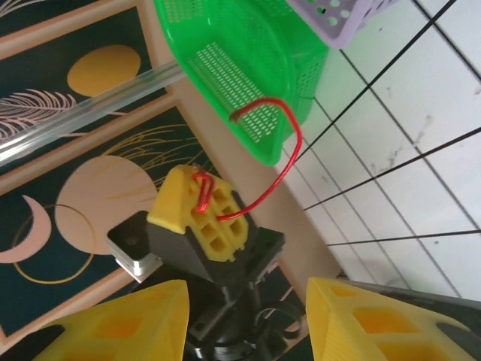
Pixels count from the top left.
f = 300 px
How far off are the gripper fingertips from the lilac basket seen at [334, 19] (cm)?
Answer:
25.0 cm
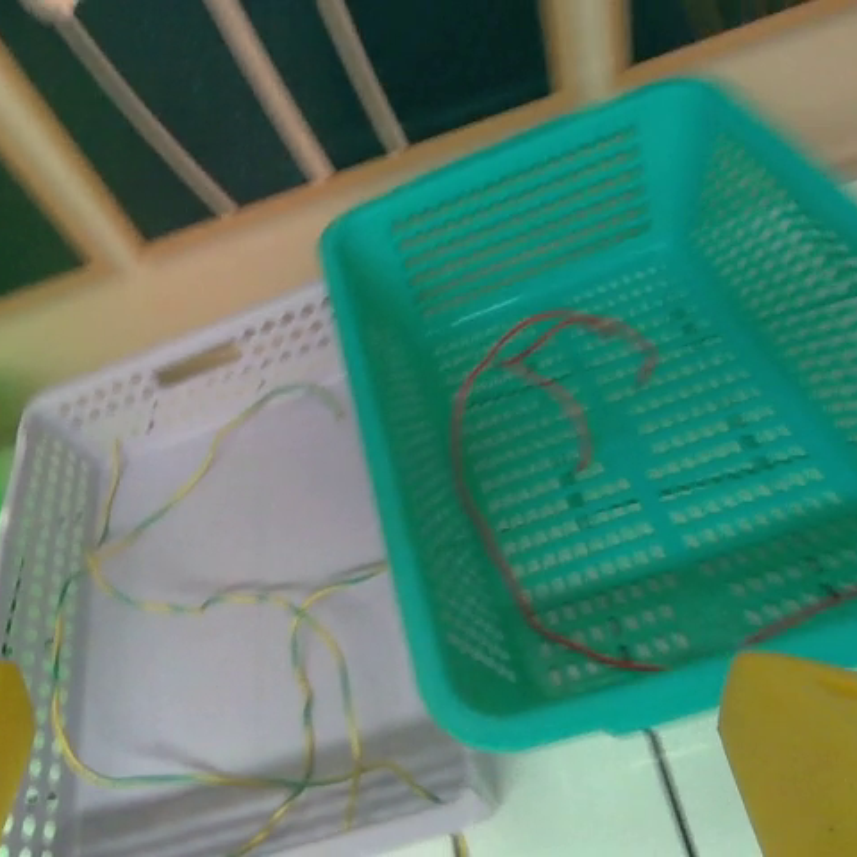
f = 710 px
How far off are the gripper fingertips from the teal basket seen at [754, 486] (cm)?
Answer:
35.0 cm
